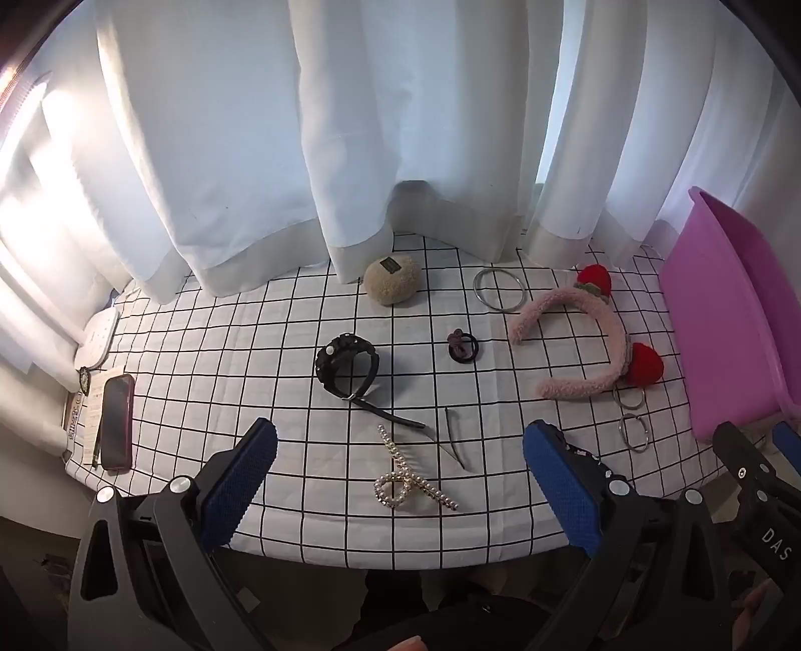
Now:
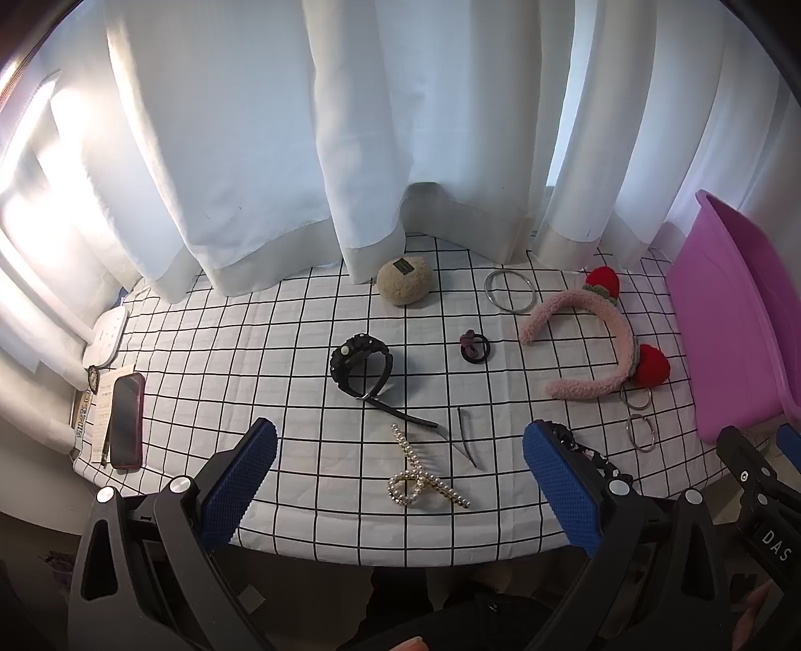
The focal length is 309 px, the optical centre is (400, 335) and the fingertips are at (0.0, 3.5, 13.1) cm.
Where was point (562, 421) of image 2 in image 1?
[553, 422]
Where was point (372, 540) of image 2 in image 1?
[359, 542]
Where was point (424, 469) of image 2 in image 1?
[411, 471]
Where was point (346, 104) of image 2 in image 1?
[330, 103]
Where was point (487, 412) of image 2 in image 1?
[475, 412]
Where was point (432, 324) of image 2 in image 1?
[420, 324]
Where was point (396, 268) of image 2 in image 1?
[383, 267]
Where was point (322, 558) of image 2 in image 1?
[309, 560]
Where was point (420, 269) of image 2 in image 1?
[408, 268]
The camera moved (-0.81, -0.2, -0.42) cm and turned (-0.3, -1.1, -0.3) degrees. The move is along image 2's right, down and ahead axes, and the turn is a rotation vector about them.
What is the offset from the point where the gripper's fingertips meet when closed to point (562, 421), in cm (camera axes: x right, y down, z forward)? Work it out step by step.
In image 1: (553, 422)
Lens distortion: too large to triangulate
Depth by eye ≈ 30.0 cm
Right of the camera ≈ 18.1 cm
Down from the camera ≈ 9.7 cm
Offset = (right, down, depth) - fingertips = (18.1, 9.7, 30.0) - (0.0, 3.5, 13.1) = (18.1, 6.2, 16.9) cm
If I closed now, would that point be between the fingertips? no
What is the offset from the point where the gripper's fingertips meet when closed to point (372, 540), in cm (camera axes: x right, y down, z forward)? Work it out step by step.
In image 1: (359, 542)
Lens distortion: too large to triangulate
Depth by eye ≈ 25.5 cm
Right of the camera ≈ -2.8 cm
Down from the camera ≈ 20.2 cm
Offset = (right, down, depth) - fingertips = (-2.8, 20.2, 25.5) - (0.0, 3.5, 13.1) = (-2.8, 16.7, 12.4) cm
If I closed now, would that point be between the fingertips? no
